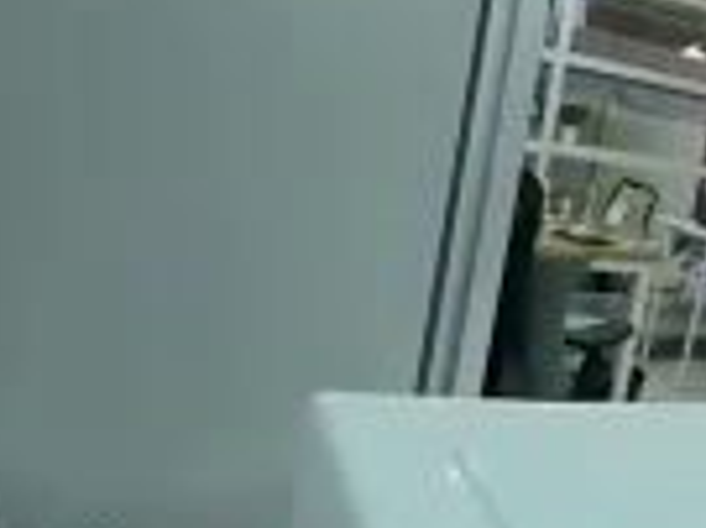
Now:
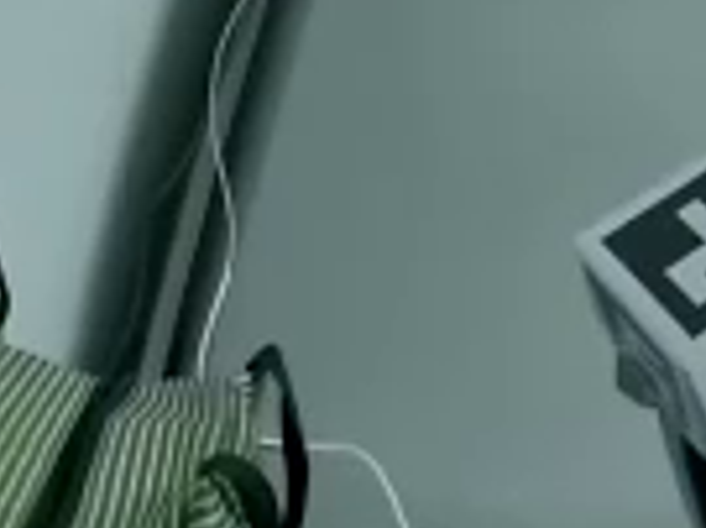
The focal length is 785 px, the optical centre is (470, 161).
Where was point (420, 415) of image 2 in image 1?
[33, 424]
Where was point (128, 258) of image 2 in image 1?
out of view
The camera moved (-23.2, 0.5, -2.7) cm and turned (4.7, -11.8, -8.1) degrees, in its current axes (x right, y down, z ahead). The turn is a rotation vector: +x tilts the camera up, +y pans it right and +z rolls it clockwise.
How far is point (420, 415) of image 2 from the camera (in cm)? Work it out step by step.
In image 1: (33, 424)
Lens distortion: too large to triangulate
Estimated depth ≈ 68.5 cm
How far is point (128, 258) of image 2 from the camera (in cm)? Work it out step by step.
In image 1: out of view, so can't triangulate
Estimated depth ≈ 79.2 cm
